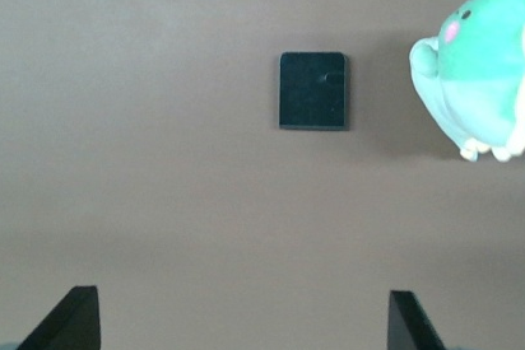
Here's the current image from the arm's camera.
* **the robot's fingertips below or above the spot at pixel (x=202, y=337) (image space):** Above.
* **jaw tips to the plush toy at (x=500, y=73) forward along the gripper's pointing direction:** 19.0 centimeters.
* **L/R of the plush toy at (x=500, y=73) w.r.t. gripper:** Right.
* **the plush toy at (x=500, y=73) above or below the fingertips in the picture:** Above.
